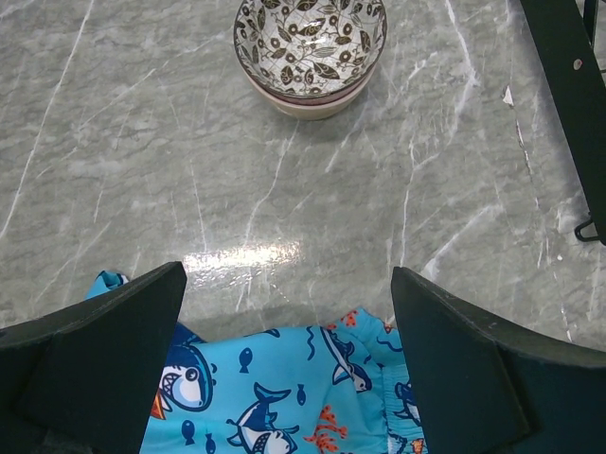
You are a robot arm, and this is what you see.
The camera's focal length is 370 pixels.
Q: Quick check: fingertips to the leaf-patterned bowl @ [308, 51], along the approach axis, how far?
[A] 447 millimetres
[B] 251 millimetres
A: [B] 251 millimetres
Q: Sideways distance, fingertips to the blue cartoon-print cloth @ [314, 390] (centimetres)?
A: 1.5 centimetres right
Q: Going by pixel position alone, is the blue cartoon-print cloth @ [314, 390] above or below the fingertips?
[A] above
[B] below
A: [B] below
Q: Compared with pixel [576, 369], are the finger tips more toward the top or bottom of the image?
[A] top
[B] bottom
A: [A] top
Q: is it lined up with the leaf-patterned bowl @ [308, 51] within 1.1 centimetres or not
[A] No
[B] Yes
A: [A] No
